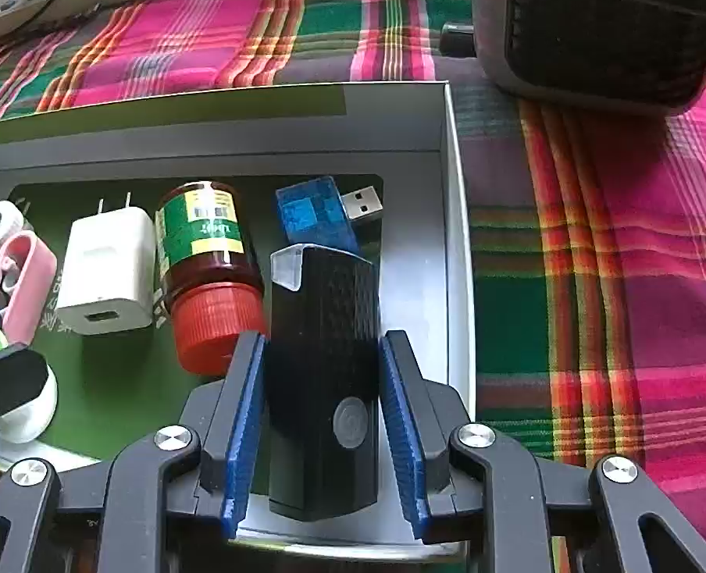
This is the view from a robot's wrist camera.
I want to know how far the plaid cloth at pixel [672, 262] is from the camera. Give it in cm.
~15.1 centimeters
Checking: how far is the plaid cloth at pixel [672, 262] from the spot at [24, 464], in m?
~0.200 meters
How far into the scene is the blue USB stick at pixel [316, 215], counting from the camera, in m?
~0.154 meters
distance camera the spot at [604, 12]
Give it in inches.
~5.6 inches
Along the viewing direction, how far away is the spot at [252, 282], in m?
~0.138 meters
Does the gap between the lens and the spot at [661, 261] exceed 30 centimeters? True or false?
False
